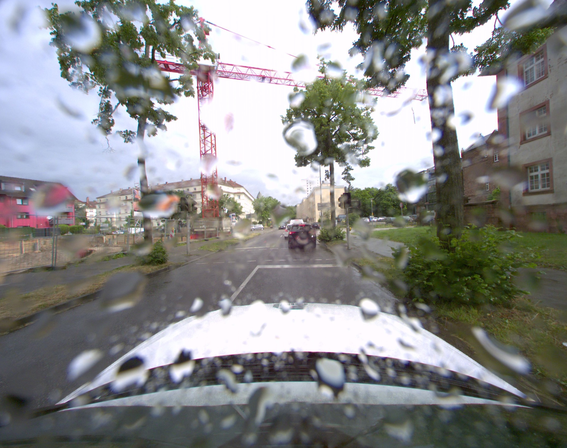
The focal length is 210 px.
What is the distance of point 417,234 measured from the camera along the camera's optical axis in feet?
13.7

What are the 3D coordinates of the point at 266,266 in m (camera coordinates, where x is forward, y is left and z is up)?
(7.78, 0.78, -1.57)

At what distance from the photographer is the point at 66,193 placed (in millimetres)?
51603

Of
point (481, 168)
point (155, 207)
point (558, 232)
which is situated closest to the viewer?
point (558, 232)

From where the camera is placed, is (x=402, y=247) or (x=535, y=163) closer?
(x=402, y=247)

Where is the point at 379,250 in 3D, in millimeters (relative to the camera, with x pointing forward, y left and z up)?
(9761, -4215, -1266)

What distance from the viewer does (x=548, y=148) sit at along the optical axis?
12.4m

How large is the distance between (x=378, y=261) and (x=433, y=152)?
157 inches

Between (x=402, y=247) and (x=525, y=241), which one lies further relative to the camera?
(x=525, y=241)

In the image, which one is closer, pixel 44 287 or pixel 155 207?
pixel 44 287

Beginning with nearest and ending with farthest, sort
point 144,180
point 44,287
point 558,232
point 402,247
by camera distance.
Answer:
point 402,247
point 44,287
point 144,180
point 558,232

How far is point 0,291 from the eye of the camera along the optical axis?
5251 millimetres

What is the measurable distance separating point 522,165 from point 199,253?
21.2m

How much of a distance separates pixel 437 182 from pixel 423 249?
1.30m

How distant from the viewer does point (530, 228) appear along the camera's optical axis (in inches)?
529

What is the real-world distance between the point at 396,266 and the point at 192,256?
10.1 m

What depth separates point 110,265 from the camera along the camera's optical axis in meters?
8.51

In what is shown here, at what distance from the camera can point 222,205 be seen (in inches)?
1722

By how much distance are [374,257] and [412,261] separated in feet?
12.8

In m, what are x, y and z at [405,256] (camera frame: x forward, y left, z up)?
(3.95, -2.19, -0.63)

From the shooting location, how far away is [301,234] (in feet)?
42.1

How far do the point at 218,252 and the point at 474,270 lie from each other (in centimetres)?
1246

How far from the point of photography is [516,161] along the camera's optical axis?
14.1 metres
